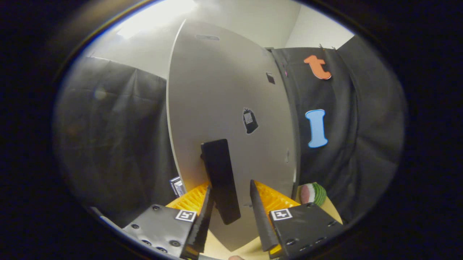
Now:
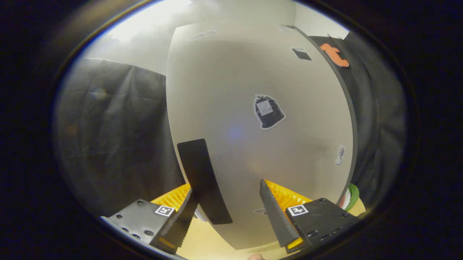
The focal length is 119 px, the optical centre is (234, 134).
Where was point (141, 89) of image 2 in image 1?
[141, 90]
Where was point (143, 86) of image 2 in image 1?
[144, 87]
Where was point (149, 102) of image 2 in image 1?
[148, 102]
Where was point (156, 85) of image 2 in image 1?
[155, 86]
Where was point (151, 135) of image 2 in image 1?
[149, 131]
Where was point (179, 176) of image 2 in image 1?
[170, 167]
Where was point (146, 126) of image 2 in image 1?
[145, 123]
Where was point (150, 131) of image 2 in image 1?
[148, 127]
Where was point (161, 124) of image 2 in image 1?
[158, 121]
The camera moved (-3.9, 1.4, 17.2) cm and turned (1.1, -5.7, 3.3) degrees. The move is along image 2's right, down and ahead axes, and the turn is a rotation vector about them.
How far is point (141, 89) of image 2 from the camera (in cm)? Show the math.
Match in image 1: (141, 90)
Lens distortion: too large to triangulate
Depth by eye: about 55.7 cm
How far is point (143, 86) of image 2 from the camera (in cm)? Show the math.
Match in image 1: (144, 87)
Lens distortion: too large to triangulate
Depth by eye: about 57.5 cm
